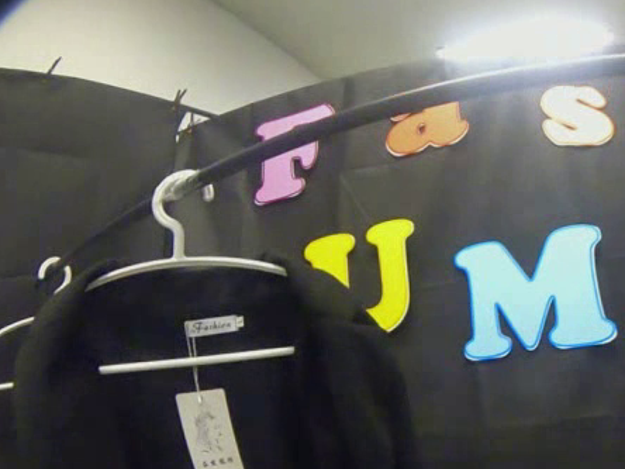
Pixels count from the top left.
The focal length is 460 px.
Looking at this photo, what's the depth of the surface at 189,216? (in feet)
4.9
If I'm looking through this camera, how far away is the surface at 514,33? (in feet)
8.7
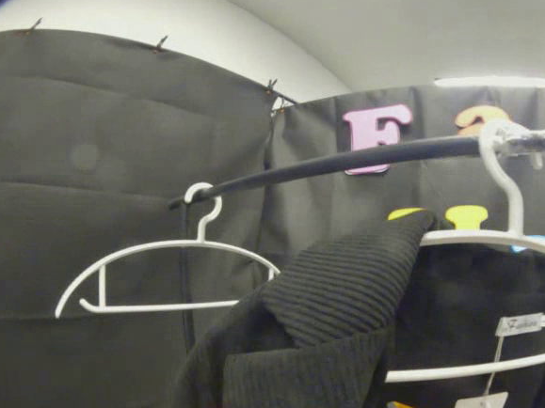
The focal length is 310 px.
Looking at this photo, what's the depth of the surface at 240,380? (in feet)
0.3
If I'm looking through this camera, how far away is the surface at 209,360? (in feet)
0.4
